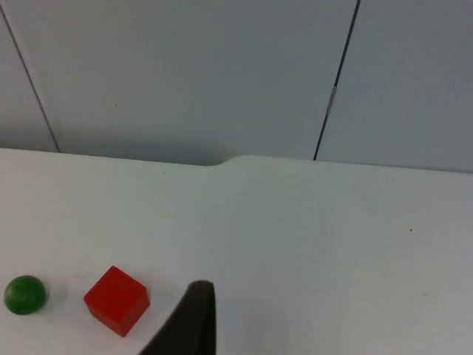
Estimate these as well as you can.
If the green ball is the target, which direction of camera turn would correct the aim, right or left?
left

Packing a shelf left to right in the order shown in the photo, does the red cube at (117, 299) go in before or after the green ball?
after

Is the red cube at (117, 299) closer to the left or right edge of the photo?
left

